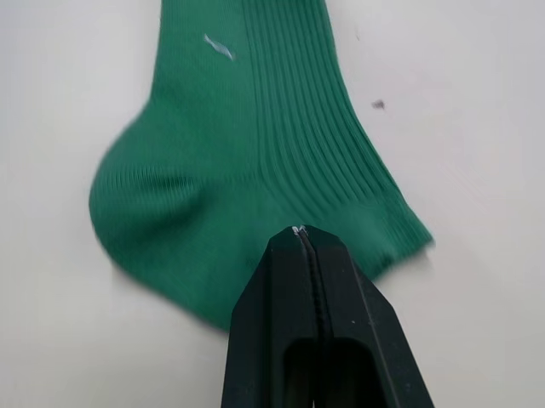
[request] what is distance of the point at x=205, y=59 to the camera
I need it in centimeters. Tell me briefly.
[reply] The camera depth at the point at x=205, y=59 is 13.7 centimetres.
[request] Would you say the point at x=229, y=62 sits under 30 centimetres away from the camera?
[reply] yes
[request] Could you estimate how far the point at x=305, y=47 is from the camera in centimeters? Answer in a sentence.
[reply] In this image, the depth of the point at x=305, y=47 is roughly 14.9 centimetres.
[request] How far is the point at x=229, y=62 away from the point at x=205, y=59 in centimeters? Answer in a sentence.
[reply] The vector from the point at x=229, y=62 to the point at x=205, y=59 has a length of 1.0 centimetres.
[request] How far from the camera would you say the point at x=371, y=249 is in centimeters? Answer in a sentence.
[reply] The point at x=371, y=249 has a depth from the camera of 10.2 centimetres.
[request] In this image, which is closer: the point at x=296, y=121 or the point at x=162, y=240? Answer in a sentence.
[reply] The point at x=296, y=121 and the point at x=162, y=240 differ in depth, and the closer of them is the point at x=162, y=240.
